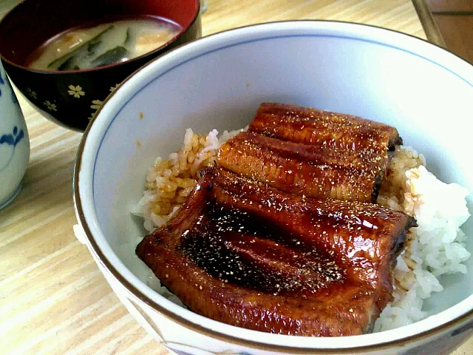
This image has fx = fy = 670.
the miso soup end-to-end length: 8.4 centimetres
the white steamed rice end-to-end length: 13.4 centimetres
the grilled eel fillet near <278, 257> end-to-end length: 9.0 centimetres
